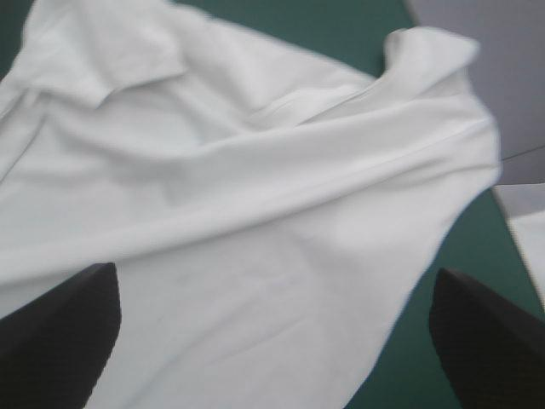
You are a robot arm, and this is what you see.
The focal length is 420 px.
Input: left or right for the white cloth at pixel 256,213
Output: left
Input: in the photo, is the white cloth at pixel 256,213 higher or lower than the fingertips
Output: higher
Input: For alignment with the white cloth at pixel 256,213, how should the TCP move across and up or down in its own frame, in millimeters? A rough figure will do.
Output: left by 14 millimetres, down by 73 millimetres
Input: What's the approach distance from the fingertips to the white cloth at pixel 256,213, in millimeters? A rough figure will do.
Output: 216 millimetres
